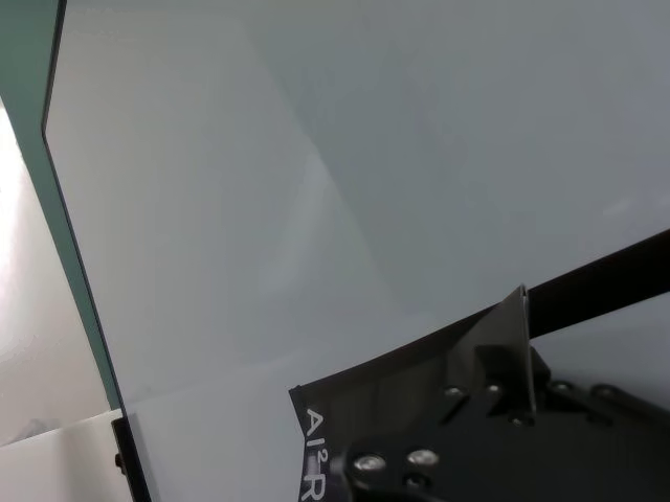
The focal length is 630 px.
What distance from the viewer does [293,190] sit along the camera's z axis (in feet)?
1.159

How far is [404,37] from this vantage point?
0.258 meters

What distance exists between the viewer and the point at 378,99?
0.913 ft

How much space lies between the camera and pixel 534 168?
0.217 metres

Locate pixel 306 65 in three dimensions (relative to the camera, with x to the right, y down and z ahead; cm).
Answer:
(-1.9, -9.8, 32.0)

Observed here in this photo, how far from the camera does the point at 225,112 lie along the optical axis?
406mm

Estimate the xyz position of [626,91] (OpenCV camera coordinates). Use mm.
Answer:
(82, -49, 186)

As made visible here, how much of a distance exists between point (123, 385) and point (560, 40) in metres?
0.725

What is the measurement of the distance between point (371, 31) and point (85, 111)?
0.518 meters

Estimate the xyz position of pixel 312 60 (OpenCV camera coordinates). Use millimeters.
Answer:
(-16, -99, 315)

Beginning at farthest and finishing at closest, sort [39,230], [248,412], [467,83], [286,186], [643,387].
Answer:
1. [39,230]
2. [248,412]
3. [286,186]
4. [467,83]
5. [643,387]

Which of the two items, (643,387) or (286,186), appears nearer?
(643,387)

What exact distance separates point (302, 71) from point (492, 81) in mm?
128

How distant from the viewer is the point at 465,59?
0.768 ft

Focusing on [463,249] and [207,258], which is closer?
[463,249]

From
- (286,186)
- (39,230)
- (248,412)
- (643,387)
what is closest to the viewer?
(643,387)

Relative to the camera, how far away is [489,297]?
246mm

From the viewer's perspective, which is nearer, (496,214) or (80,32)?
(496,214)

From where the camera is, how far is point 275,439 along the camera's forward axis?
1.410ft

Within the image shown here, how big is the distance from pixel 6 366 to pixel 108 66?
776 millimetres

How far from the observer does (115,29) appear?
55.8 centimetres

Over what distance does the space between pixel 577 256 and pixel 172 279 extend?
1.352ft

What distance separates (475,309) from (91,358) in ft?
3.729
